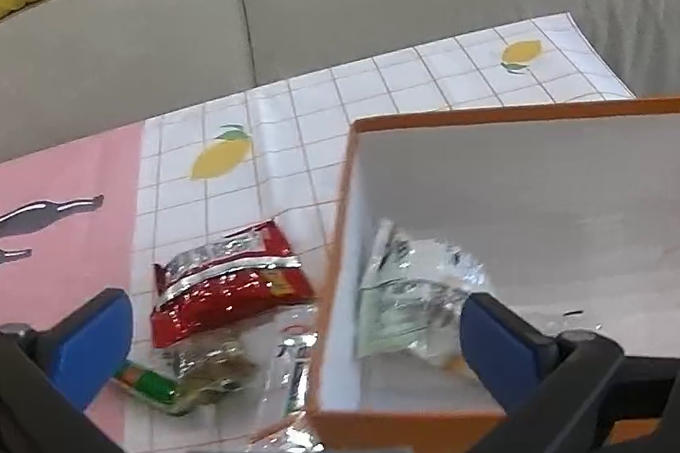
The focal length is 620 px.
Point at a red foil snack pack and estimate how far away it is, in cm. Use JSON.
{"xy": [246, 273], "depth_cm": 44.3}
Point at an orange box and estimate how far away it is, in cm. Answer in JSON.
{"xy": [610, 210], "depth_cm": 40.8}
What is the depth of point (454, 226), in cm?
44.0
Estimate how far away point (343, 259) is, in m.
0.331
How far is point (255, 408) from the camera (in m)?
0.386
